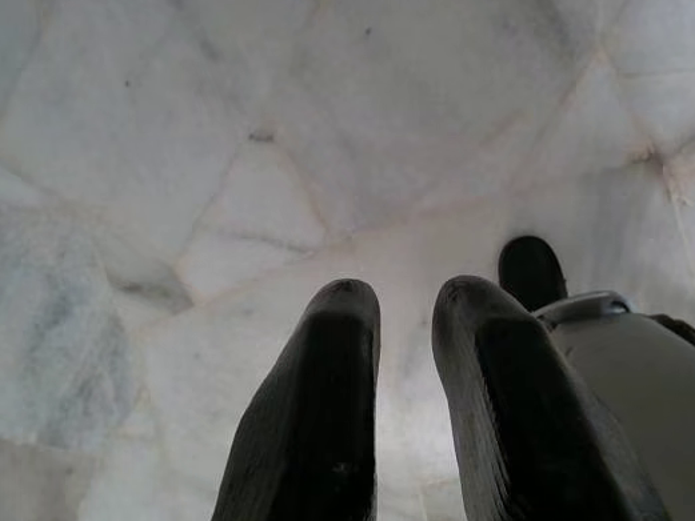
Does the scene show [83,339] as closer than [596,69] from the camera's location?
No

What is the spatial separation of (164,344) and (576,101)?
61.8 centimetres

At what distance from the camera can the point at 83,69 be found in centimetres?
76.3

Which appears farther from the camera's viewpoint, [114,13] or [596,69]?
[114,13]

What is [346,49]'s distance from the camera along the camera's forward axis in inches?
26.65

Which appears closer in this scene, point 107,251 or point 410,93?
point 410,93

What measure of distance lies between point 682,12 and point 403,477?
2.149ft

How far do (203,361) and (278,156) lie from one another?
296 mm

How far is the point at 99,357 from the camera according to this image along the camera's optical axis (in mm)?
769

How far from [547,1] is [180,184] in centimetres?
51.7

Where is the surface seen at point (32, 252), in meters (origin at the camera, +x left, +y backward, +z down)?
(0.452, -0.784, -0.012)

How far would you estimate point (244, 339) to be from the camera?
725mm

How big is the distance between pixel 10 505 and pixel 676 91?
3.533 ft

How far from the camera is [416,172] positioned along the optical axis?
2.185ft

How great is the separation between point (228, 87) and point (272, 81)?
0.198 feet

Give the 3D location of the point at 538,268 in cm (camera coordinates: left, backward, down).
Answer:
(-22.5, -62.7, 0.9)

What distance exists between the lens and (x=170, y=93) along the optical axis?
727mm

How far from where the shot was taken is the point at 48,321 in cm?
78.2

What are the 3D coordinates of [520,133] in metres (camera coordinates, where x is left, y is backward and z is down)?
(-0.209, -0.639, -0.153)

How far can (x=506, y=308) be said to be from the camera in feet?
0.268

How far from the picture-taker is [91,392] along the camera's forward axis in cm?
77.4
